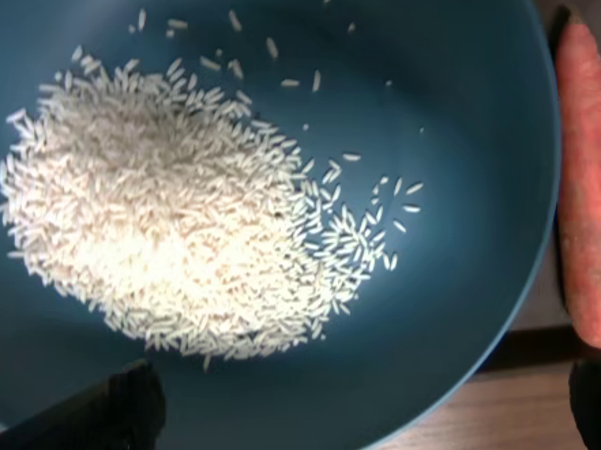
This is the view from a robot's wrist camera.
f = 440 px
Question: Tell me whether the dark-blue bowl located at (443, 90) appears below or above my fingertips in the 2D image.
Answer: above

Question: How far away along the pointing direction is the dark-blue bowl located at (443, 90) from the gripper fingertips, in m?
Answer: approx. 0.090 m

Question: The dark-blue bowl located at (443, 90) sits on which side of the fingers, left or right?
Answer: right

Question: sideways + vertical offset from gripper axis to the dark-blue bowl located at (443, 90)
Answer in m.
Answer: right by 0.029 m, then up by 0.047 m

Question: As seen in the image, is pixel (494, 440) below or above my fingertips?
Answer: below

